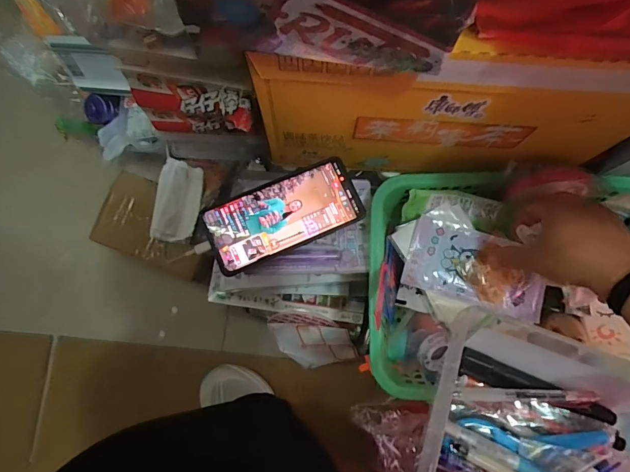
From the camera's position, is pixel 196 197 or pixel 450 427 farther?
pixel 196 197

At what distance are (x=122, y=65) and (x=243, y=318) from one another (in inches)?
17.30

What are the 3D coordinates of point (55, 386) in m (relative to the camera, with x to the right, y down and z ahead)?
(-0.408, 0.236, 0.629)

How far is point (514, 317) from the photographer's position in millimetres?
419

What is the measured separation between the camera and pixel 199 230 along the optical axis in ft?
1.433

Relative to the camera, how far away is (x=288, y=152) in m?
0.432

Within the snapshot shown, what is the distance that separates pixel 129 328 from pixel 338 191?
0.442 m

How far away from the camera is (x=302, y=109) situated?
1.157ft

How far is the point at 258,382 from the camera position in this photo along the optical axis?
2.014ft

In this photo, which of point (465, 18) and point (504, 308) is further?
point (504, 308)

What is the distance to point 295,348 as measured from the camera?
0.607m

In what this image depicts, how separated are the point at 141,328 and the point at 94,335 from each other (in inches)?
2.73

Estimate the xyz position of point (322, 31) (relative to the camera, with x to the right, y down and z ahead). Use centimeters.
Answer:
(0.5, -11.9, 23.3)

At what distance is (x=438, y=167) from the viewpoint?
444 mm

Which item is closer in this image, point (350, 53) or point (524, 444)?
point (350, 53)

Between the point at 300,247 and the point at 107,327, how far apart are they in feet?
1.354

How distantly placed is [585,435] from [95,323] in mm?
666

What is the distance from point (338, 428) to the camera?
64.3 cm

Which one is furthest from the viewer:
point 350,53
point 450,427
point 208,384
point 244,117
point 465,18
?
point 208,384

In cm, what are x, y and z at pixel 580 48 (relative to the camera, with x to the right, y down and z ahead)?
(17.4, -12.2, 26.2)

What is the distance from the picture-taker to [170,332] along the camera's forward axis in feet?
2.141

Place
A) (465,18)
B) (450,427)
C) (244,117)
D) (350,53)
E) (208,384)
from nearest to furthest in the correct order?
(465,18), (350,53), (450,427), (244,117), (208,384)

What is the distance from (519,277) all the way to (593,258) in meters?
0.124
